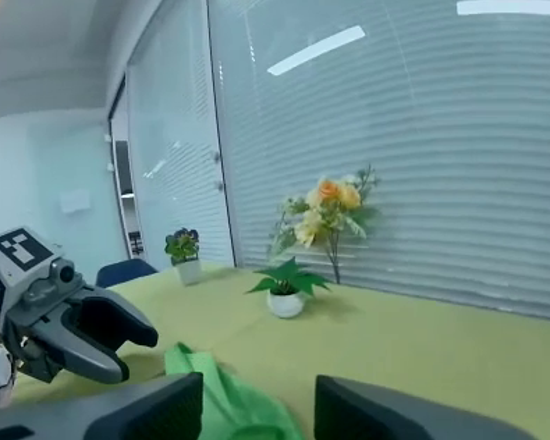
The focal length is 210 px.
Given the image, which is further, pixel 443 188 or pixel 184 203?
pixel 184 203

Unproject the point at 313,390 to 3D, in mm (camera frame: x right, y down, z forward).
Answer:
(42, 161, 158)

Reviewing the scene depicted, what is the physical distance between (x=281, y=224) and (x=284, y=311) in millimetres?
218

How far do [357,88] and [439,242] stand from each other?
0.337m

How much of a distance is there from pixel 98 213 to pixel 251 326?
7.872 ft

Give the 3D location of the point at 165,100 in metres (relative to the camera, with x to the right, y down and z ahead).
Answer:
(-0.517, -0.612, 0.938)

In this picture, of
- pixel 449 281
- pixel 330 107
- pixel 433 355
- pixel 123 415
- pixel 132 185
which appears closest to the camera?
pixel 123 415

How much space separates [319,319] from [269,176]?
0.400 m

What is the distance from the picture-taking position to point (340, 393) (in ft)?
0.201

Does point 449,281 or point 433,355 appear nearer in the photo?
point 433,355

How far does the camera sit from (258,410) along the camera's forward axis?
0.446 feet

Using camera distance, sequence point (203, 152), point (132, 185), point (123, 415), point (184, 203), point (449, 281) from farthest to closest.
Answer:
1. point (132, 185)
2. point (184, 203)
3. point (203, 152)
4. point (449, 281)
5. point (123, 415)

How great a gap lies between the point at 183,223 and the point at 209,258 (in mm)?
247

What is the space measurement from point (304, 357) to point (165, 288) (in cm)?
45.1

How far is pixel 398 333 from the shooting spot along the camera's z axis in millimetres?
236

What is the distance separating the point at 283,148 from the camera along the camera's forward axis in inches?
21.43

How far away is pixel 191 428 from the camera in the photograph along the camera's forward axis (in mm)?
58

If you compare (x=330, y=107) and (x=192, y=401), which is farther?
(x=330, y=107)

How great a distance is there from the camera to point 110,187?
195.8 cm

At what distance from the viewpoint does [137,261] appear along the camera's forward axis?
1109 mm

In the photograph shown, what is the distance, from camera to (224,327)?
0.291 meters

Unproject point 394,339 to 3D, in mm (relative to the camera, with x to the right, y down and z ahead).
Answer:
(160, 145, 225)

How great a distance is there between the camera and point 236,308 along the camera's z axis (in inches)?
14.18
